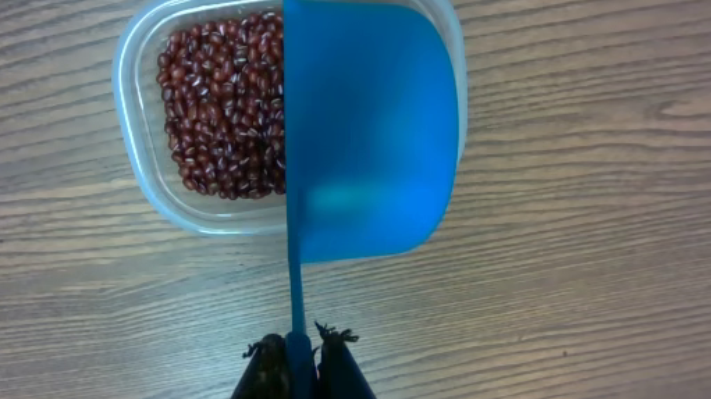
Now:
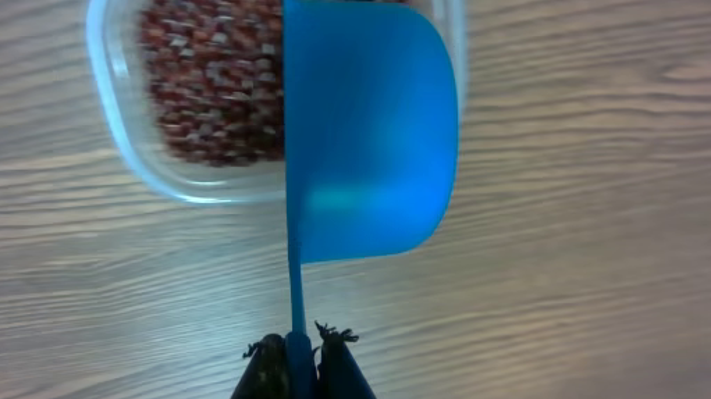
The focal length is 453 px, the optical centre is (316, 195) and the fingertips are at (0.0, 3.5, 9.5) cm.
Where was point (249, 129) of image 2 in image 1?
[262, 164]
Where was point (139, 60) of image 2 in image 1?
[161, 98]
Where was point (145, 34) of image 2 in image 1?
[168, 74]
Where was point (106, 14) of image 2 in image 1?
[131, 54]
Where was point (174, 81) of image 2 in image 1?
[193, 118]
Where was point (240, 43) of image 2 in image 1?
[255, 84]
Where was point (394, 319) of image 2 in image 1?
[400, 347]
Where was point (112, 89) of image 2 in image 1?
[132, 122]
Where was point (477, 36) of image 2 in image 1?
[478, 75]
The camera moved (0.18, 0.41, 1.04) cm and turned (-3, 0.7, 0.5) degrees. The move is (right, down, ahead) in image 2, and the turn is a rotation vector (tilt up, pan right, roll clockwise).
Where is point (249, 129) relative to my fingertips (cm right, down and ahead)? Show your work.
Match in image 1: (262, 164)
Lens distortion: small
Without the rotation = (262, 164) rotated by (3, -0.7, -0.5) degrees = (256, 140)
Shift in y = 140 − 129 = 11 px
Pixels from centre = 140 − 195 = -55 px
Depth = (focal length × move down − pixels from centre × move ahead) / shift = (453 × 0.41 − (-55) × 1.04) / 11 = (185.73 − (-57.2)) / 11 = 242.93 / 11 = 22.1 cm
Right of the camera = (x − centre x) × depth / focal length = (249 − 316) × 22.1 / 453 = -3.3 cm
Down from the camera = (y − centre y) × depth / focal length = (129 − 195) × 22.1 / 453 = -3.2 cm
From the fingertips = (right, down, depth) − fingertips = (-3.3, -3.2, 22.1) − (0.0, 3.5, 9.5) = (-3.3, -6.7, 12.6) cm
Would closing now pinch that exact spot? no
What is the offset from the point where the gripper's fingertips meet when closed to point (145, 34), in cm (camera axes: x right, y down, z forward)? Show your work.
Match in image 1: (168, 74)
Lens distortion: small, but the point shifts too little to triangulate reliably
Depth ≈ 20.8 cm
Right of the camera = (x − centre x) × depth / focal length = (145 − 316) × 20.8 / 453 = -7.9 cm
Down from the camera = (y − centre y) × depth / focal length = (34 − 195) × 20.8 / 453 = -7.4 cm
From the fingertips = (right, down, depth) − fingertips = (-7.9, -7.4, 20.8) − (0.0, 3.5, 9.5) = (-7.9, -10.9, 11.3) cm
Would closing now pinch that exact spot? no
